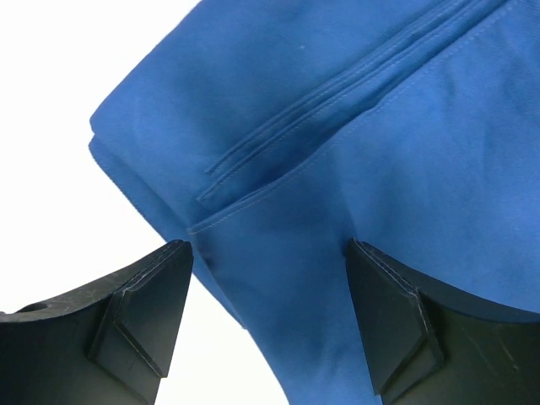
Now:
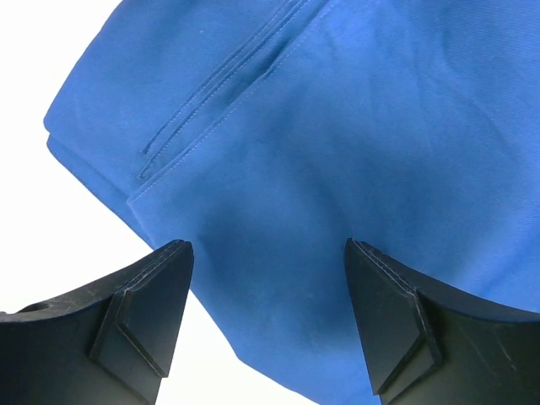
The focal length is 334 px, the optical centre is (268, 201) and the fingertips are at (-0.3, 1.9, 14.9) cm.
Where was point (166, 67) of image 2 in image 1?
[253, 81]
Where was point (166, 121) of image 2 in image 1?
[242, 141]
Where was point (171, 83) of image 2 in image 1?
[256, 101]
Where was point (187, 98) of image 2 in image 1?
[272, 120]
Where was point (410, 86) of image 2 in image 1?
[536, 149]
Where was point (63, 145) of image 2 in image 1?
[112, 152]
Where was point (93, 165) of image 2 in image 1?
[145, 180]
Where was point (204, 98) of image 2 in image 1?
[294, 123]
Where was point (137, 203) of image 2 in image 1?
[197, 235]
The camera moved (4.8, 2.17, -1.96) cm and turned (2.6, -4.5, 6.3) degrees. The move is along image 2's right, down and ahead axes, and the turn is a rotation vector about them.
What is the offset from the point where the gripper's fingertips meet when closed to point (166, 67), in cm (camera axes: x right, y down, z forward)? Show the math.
Match in image 1: (253, 81)
Lens distortion: small
With the camera's turn undone = (253, 81) rotated by (-2.6, 4.5, -6.3) degrees = (267, 99)
Parallax in x = 267 - 166 = 101 px
Pixels from centre = 267 - 268 = -1 px
Depth = (focal length · move right - pixels from centre · move ahead) / parallax = (334 · 4.8 - (-1) · (-1.96)) / 101 = (1603.2 - 1.96) / 101 = 1601.24 / 101 = 15.9 cm
Right of the camera = (x - centre x) · depth / focal length = (166 - 268) · 15.9 / 334 = -4.9 cm
Down from the camera = (y - centre y) · depth / focal length = (67 - 201) · 15.9 / 334 = -6.4 cm
From the fingertips = (right, down, depth) - fingertips = (-4.9, -6.4, 15.9) - (-0.3, 1.9, 14.9) = (-4.6, -8.3, 1.0) cm
Would closing now pinch that exact spot? no
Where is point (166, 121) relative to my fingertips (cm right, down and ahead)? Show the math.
Match in image 1: (242, 141)
Lens distortion: small
With the camera's turn undone = (242, 141) rotated by (-2.6, 4.5, -6.3) degrees = (263, 158)
Parallax in x = 263 - 166 = 97 px
Pixels from centre = 263 - 268 = -5 px
Depth = (focal length · move right - pixels from centre · move ahead) / parallax = (334 · 4.8 - (-5) · (-1.96)) / 97 = (1603.2 - 9.8) / 97 = 1593.4 / 97 = 16.4 cm
Right of the camera = (x - centre x) · depth / focal length = (166 - 268) · 16.4 / 334 = -5.0 cm
Down from the camera = (y - centre y) · depth / focal length = (121 - 201) · 16.4 / 334 = -3.9 cm
From the fingertips = (right, down, depth) - fingertips = (-5.0, -3.9, 16.4) - (-0.3, 1.9, 14.9) = (-4.7, -5.8, 1.5) cm
Would closing now pinch that exact spot? no
